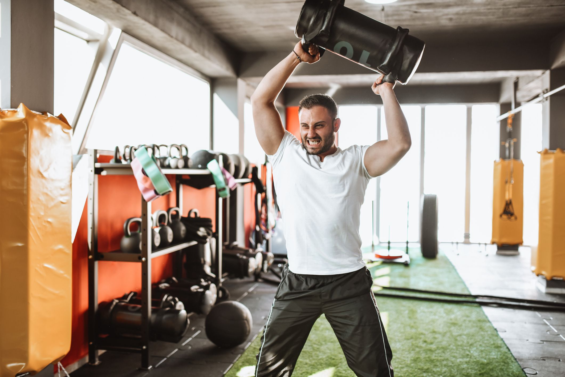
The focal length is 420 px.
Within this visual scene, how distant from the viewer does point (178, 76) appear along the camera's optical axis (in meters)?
4.36

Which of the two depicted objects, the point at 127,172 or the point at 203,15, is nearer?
the point at 127,172

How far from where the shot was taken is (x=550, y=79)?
448cm

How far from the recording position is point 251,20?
397 centimetres

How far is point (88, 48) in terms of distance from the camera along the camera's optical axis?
9.96ft

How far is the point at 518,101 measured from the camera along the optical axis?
6855 mm

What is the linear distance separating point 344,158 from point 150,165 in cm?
125

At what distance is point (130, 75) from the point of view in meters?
3.43

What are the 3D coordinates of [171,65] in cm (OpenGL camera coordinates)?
(-109, 121, -415)

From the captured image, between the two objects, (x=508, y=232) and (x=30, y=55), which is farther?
(x=508, y=232)

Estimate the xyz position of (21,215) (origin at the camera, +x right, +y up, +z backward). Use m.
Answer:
(-1.08, -0.11, -1.75)

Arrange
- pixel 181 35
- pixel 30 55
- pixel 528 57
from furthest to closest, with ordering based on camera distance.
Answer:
pixel 528 57 → pixel 181 35 → pixel 30 55

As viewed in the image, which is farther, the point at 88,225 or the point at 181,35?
the point at 181,35

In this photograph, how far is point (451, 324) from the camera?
329cm

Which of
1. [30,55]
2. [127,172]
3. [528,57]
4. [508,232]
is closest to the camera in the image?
[30,55]

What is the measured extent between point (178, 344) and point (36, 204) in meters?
1.51

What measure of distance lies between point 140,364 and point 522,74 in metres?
4.78

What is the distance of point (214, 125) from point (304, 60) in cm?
372

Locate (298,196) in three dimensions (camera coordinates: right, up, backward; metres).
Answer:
(0.06, -0.03, -1.64)

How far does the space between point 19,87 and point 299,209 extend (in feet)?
4.64

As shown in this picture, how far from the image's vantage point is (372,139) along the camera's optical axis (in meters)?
7.45

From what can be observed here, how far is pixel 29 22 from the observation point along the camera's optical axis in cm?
201

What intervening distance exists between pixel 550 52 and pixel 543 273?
7.60ft
